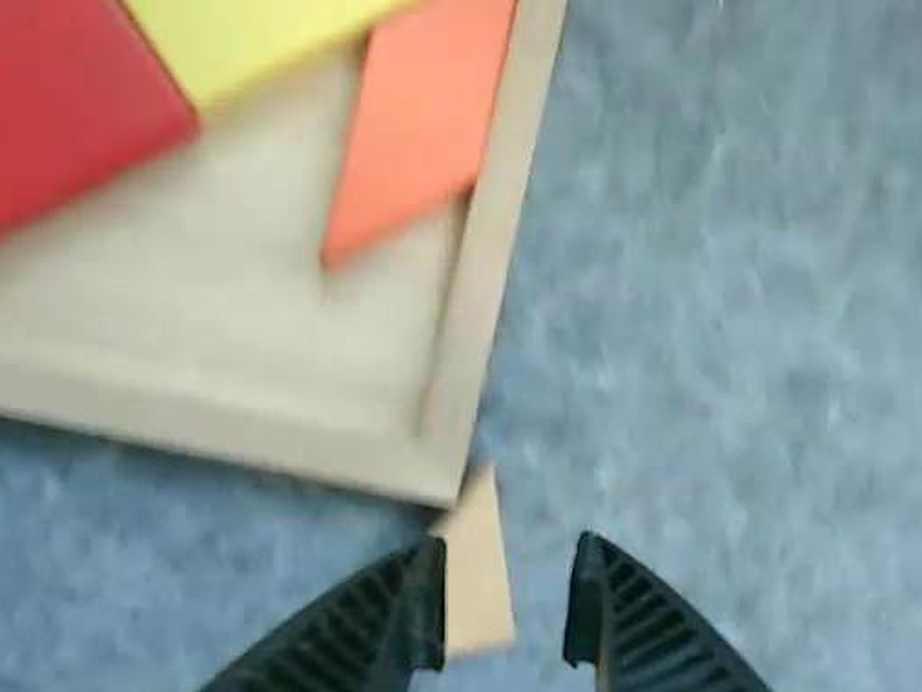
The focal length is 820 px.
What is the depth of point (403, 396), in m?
0.162
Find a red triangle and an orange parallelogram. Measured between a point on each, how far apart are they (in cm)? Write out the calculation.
Red triangle: pixel (4, 99), depth: about 14.5 cm
Orange parallelogram: pixel (425, 119), depth: about 16.1 cm
Gap in the image plane: about 7.3 cm
Depth gap = 16.1 - 14.5 = 1.6 cm
Straight-line distance = sqrt(gap in the image plane^2 + depth gap^2) = sqrt(7.3^2 + 1.6^2) = 7.5 cm
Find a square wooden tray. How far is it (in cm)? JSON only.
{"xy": [206, 417], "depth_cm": 15.3}
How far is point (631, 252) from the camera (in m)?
0.175
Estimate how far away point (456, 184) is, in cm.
16.1
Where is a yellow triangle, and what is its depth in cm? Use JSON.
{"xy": [261, 15], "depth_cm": 15.5}
